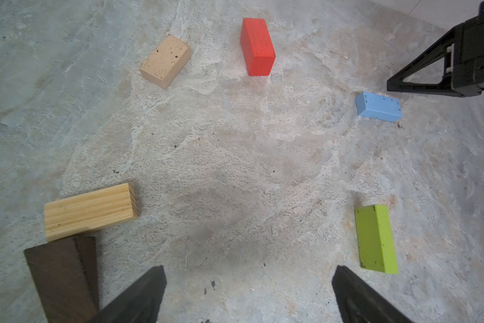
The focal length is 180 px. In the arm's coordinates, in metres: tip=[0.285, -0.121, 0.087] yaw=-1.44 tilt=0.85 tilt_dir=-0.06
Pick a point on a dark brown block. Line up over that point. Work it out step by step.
Dark brown block: at (61, 279)
Spot straight below the gripper: (229, 262)
Gap right in the image ≈ -0.124 m
Gap up in the image ≈ -0.007 m
Image right, in the arm's axes = (cos(yaw), sin(yaw)) = (cos(-1.44), sin(-1.44)) = (0.130, -0.991)
Image up, in the arm's axes = (-sin(yaw), cos(yaw)) = (0.991, 0.130)
Move = gap right · image right + gap up · image up = -0.124 · (0.130, -0.991) + (-0.007) · (0.991, 0.130) = (-0.023, 0.122) m
Goal = tip + move = (0.285, -0.121) + (-0.023, 0.122) = (0.262, 0.001) m
Length of the move = √((-0.023)² + 0.122²) = 0.124 m
Lined up already (within 0.02 m)? 0.124 ≥ 0.02, so no
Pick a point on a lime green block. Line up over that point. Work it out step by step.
Lime green block: at (376, 237)
Spot straight below the gripper: (229, 262)
Gap right in the image ≈ 0.143 m
Gap up in the image ≈ 0.020 m
Image right, in the arm's axes = (cos(yaw), sin(yaw)) = (cos(-1.44), sin(-1.44)) = (0.130, -0.991)
Image up, in the arm's axes = (-sin(yaw), cos(yaw)) = (0.991, 0.130)
Move = gap right · image right + gap up · image up = 0.143 · (0.130, -0.991) + 0.020 · (0.991, 0.130) = (0.038, -0.139) m
Goal = tip + move = (0.285, -0.121) + (0.038, -0.139) = (0.323, -0.260) m
Length of the move = √(0.038² + (-0.139)²) = 0.144 m
Lined up already (within 0.02 m)? 0.144 ≥ 0.02, so no
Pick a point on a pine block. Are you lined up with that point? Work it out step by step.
Pine block: at (89, 210)
Spot straight below the gripper: (229, 262)
Gap right in the image ≈ -0.118 m
Gap up in the image ≈ 0.040 m
Image right, in the arm's axes = (cos(yaw), sin(yaw)) = (cos(-1.44), sin(-1.44)) = (0.130, -0.991)
Image up, in the arm's axes = (-sin(yaw), cos(yaw)) = (0.991, 0.130)
Move = gap right · image right + gap up · image up = -0.118 · (0.130, -0.991) + 0.040 · (0.991, 0.130) = (0.024, 0.122) m
Goal = tip + move = (0.285, -0.121) + (0.024, 0.122) = (0.309, 0.001) m
Length of the move = √(0.024² + 0.122²) = 0.124 m
Lined up (within 0.02 m)? 0.124 ≥ 0.02, so no
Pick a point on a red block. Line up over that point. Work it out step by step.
Red block: at (257, 46)
Spot straight below the gripper: (229, 262)
Gap right in the image ≈ 0.023 m
Gap up in the image ≈ 0.226 m
Image right, in the arm's axes = (cos(yaw), sin(yaw)) = (cos(-1.44), sin(-1.44)) = (0.130, -0.991)
Image up, in the arm's axes = (-sin(yaw), cos(yaw)) = (0.991, 0.130)
Move = gap right · image right + gap up · image up = 0.023 · (0.130, -0.991) + 0.226 · (0.991, 0.130) = (0.227, 0.007) m
Goal = tip + move = (0.285, -0.121) + (0.227, 0.007) = (0.512, -0.114) m
Length of the move = √(0.227² + 0.007²) = 0.227 m
Lined up already (within 0.02 m)? 0.227 ≥ 0.02, so no
